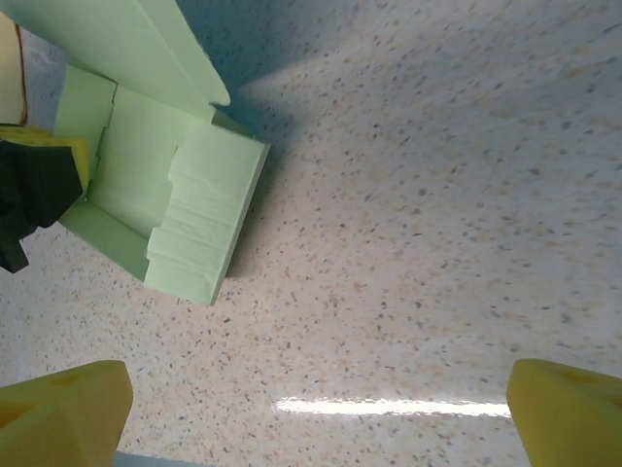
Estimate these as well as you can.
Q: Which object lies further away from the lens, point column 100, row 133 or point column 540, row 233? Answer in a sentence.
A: Of point column 100, row 133 and point column 540, row 233, the one with the larger depth is point column 100, row 133.
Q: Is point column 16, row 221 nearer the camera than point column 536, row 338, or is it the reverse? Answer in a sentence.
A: From the camera's viewpoint, the closer of point column 16, row 221 and point column 536, row 338 is point column 536, row 338.
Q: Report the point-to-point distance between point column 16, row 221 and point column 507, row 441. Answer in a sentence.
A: The Euclidean distance from point column 16, row 221 to point column 507, row 441 measures 290 millimetres.
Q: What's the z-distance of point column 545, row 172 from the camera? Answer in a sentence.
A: From the lens, point column 545, row 172 is about 169 millimetres away.
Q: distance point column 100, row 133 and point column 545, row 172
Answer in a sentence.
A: As the crow flies, point column 100, row 133 to point column 545, row 172 is 298 millimetres.
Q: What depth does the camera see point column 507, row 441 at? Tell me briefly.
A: The scene depth at point column 507, row 441 is 176 millimetres.
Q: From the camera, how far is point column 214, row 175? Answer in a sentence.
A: Along the camera's viewing axis, point column 214, row 175 is 199 millimetres out.
